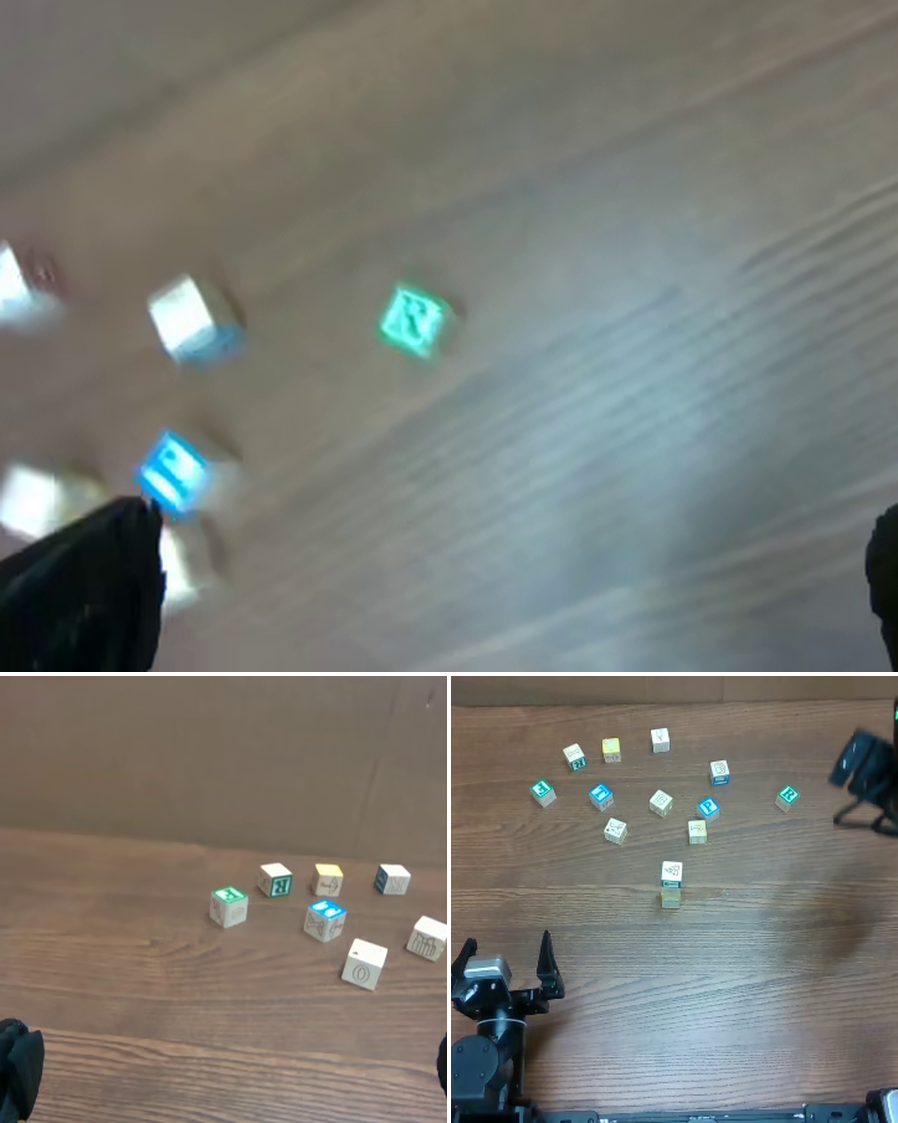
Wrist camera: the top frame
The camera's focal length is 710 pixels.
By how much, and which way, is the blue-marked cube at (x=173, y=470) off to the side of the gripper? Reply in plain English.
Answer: The side-to-side move that centers the gripper on the blue-marked cube at (x=173, y=470) is 18.1 centimetres to the left.
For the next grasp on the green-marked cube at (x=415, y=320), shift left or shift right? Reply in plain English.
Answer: Relative to the end effector, the green-marked cube at (x=415, y=320) falls on the left.
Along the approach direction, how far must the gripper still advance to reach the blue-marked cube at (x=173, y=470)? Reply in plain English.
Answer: The axial distance from the jaws to the blue-marked cube at (x=173, y=470) is 20.4 centimetres.
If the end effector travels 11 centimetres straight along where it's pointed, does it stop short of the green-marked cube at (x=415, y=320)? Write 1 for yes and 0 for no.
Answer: 1
